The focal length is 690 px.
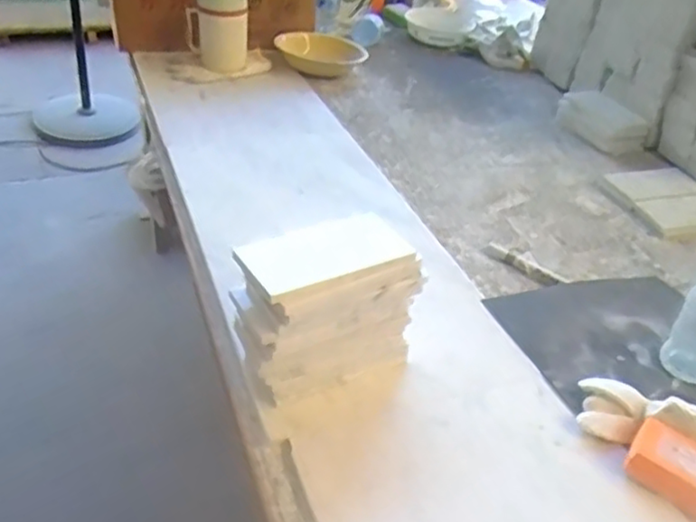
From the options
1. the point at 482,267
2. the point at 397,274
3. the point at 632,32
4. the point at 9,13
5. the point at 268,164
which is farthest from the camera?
the point at 9,13

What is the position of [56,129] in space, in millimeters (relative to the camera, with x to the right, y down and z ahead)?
(-947, -427, 2225)

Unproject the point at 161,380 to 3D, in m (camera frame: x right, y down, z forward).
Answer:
(-0.441, 0.283, 1.617)

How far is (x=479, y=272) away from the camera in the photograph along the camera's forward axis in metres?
0.875

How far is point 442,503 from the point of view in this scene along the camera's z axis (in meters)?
0.588

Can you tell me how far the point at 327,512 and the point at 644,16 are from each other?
3.319ft

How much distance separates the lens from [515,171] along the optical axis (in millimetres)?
1111

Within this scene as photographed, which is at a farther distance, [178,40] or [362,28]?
[362,28]

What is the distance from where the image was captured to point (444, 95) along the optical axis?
1314 mm

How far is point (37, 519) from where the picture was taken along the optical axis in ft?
4.437

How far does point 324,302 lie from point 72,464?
110.3 centimetres

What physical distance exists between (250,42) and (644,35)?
0.704m

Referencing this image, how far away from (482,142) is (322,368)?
0.654 metres

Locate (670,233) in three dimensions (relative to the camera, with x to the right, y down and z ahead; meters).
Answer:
(0.468, -0.040, 0.994)

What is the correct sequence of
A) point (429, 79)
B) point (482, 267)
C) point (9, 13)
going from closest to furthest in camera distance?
1. point (482, 267)
2. point (429, 79)
3. point (9, 13)

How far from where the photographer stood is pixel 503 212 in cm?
99.6

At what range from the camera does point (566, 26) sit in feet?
4.405

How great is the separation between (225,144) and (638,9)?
748mm

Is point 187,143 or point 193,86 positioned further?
point 193,86

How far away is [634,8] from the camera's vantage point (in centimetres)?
119.0

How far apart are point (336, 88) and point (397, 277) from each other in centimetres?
72.9

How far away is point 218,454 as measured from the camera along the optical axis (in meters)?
1.446

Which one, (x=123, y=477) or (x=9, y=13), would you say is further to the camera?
(x=9, y=13)
